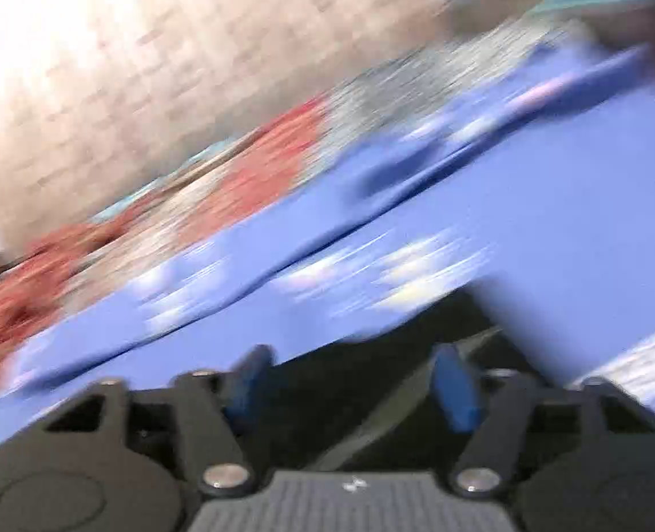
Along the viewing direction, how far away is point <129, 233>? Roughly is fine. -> 35 in or so.
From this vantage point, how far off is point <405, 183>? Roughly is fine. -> That's 21 in.
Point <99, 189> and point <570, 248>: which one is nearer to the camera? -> Point <570, 248> is the nearer one.
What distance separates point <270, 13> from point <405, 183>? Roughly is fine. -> Straight line: 39 in.
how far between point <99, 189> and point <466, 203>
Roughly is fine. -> Around 57 in.
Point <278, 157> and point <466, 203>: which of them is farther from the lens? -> Point <278, 157> is the farther one.
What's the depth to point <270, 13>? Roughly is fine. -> That's 46 in.
